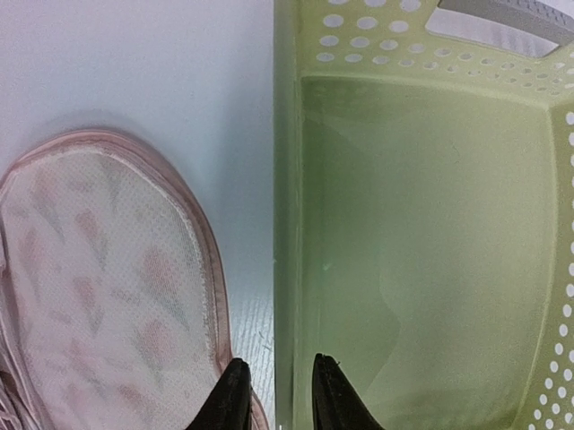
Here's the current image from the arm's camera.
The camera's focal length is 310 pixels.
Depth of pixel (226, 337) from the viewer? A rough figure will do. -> It's about 7 inches away.
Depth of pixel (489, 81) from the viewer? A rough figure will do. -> It's about 6 inches away.
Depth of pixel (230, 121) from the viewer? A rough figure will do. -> It's about 7 inches away.
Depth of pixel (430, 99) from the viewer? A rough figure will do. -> It's about 6 inches away.
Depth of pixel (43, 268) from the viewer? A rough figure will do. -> It's about 7 inches away.
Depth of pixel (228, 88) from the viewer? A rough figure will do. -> It's about 6 inches away.
